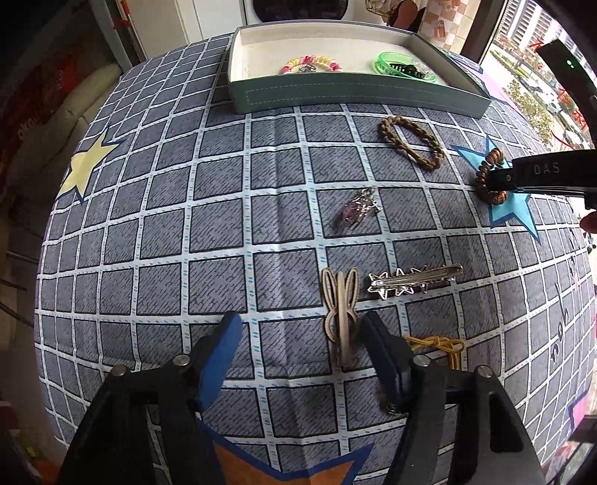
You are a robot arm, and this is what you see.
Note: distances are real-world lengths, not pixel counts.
Distance between point (358, 92) and point (466, 179) please
Round it. Write numbers in words. Answer: Five inches
When you look at this photo, can you tell me which of the two, point (358, 92) or point (398, 269), is positioned farther away from the camera that took it? Answer: Point (358, 92)
Which is the closer of the two, point (477, 353) or point (347, 144)? Answer: Point (477, 353)
